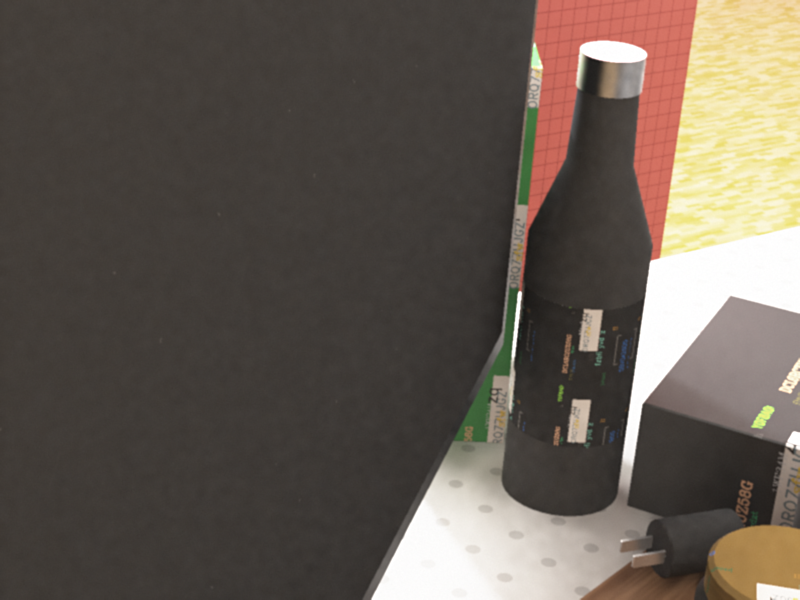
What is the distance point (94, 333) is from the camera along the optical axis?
335 millimetres

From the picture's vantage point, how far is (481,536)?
0.81 metres

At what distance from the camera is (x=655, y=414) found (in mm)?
820

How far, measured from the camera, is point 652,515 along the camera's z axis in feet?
2.76

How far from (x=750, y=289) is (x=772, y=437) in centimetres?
30.7

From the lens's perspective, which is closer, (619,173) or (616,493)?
(619,173)

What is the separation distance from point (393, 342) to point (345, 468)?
57 mm

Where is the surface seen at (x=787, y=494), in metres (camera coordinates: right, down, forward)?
(0.185, 0.093, 0.803)

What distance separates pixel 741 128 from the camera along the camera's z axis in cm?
335.4

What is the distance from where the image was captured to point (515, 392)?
32.64 inches

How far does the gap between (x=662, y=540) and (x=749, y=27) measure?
3.38 meters

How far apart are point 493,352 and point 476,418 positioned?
8.0 cm

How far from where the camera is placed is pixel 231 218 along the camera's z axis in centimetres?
40.3

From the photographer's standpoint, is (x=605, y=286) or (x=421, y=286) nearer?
(x=421, y=286)

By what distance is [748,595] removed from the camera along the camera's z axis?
0.62 metres

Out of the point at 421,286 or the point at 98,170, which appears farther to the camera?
the point at 421,286

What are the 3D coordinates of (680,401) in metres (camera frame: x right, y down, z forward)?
(0.138, 0.050, 0.824)

